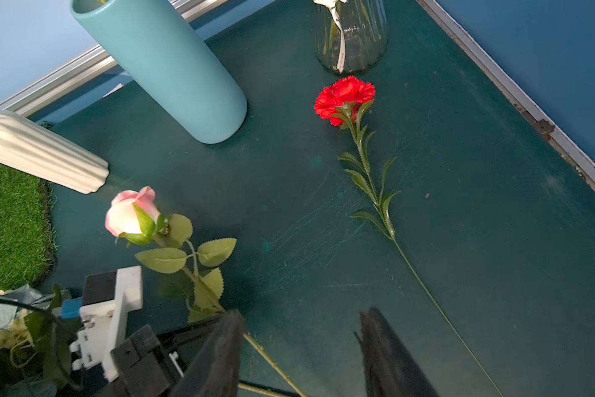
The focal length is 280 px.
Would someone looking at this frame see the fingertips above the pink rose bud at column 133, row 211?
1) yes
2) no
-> 2) no
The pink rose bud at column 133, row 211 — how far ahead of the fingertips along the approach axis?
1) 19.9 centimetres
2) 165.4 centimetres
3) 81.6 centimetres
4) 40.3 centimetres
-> 1) 19.9 centimetres
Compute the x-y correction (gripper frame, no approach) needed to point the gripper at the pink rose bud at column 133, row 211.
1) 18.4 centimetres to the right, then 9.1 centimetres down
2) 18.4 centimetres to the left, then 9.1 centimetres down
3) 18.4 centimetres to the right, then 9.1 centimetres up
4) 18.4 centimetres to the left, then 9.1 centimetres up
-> 2) 18.4 centimetres to the left, then 9.1 centimetres down
